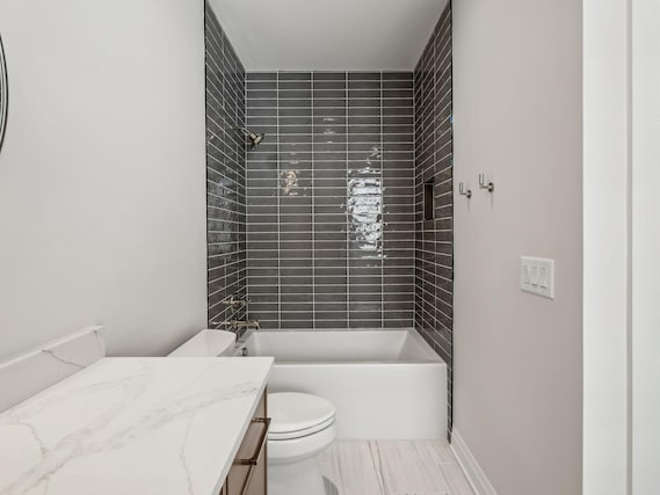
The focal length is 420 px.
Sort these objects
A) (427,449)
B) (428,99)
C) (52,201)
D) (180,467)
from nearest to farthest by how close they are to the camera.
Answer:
(180,467) → (52,201) → (427,449) → (428,99)

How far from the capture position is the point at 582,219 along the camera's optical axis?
1090mm

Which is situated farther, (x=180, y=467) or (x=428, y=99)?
(x=428, y=99)

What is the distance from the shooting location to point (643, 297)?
1.08m

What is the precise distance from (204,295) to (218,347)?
0.52 m

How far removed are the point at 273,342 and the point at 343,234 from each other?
0.99m

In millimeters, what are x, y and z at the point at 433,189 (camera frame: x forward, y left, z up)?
(2691, -669, 376)

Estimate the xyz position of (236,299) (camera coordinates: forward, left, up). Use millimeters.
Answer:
(2897, 651, -362)

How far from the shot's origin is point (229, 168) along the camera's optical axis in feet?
8.99

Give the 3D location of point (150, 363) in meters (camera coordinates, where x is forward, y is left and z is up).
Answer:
(1.14, 0.49, -0.32)

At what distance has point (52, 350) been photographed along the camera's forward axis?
3.25 feet

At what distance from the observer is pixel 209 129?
2278mm

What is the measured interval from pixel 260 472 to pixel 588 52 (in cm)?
144

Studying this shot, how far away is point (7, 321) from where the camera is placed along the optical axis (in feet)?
3.00

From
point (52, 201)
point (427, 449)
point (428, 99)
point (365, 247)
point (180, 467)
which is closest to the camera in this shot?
point (180, 467)

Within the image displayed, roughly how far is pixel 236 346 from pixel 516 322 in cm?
180

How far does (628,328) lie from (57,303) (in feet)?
4.88

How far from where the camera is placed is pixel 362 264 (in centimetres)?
325

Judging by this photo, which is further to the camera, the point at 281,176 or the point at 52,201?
the point at 281,176

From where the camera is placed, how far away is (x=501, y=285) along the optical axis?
1.62 meters

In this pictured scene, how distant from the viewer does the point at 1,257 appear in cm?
91

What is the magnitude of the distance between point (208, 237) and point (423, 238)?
4.88 feet

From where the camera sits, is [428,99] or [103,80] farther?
[428,99]
